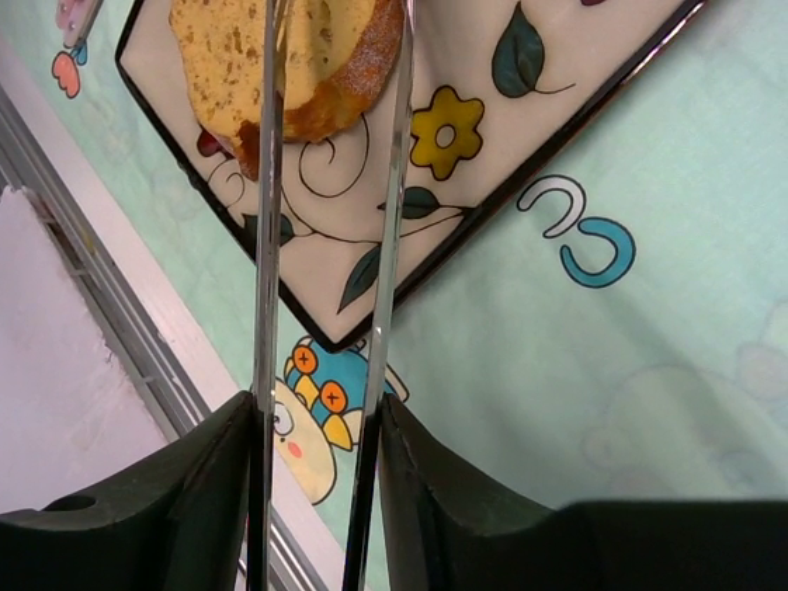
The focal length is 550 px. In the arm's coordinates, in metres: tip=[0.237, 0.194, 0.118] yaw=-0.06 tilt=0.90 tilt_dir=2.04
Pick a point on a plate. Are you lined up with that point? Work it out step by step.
Plate: pixel (513, 73)
Where the gripper would land if it went straight down: (455, 354)
Offset right in the image ≈ 0.024 m
Offset up in the image ≈ 0.108 m
Image right, in the arm's axes = (cos(yaw), sin(yaw)) = (cos(-0.06), sin(-0.06)) = (0.998, -0.060)
Image up, in the arm's axes = (-sin(yaw), cos(yaw)) = (0.060, 0.998)
Move = offset right × image right + offset up × image up = 0.024 × (0.998, -0.060) + 0.108 × (0.060, 0.998) = (0.030, 0.106) m
Goal = tip + move = (0.237, 0.194) + (0.030, 0.106) = (0.267, 0.300) m
Distance to move = √(0.030² + 0.106²) = 0.110 m
Lined up (within 0.02 m)? 0.110 ≥ 0.02, so no
